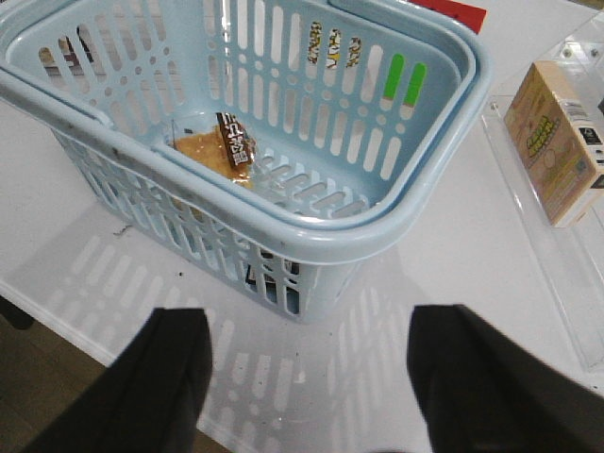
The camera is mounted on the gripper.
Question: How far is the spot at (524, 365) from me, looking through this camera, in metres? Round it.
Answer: 0.08 m.

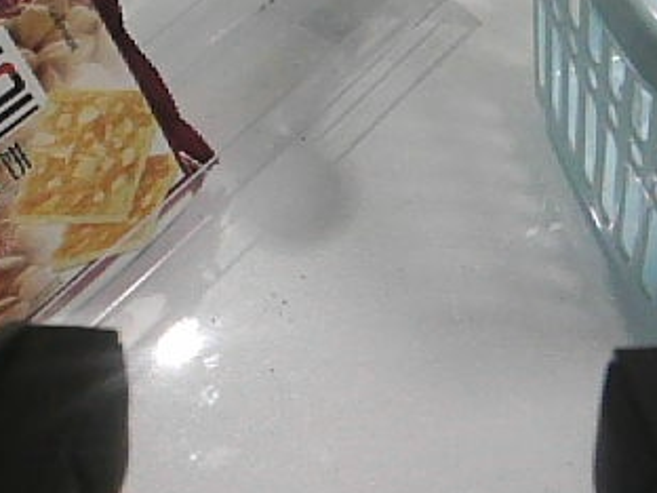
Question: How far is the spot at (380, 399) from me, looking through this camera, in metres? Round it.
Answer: 0.41 m.

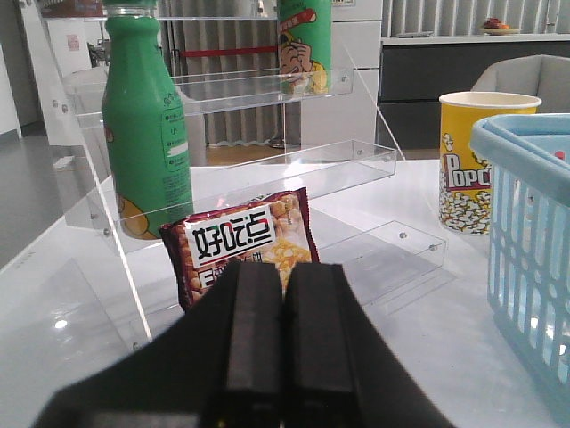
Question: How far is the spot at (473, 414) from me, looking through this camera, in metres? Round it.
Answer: 0.32 m.

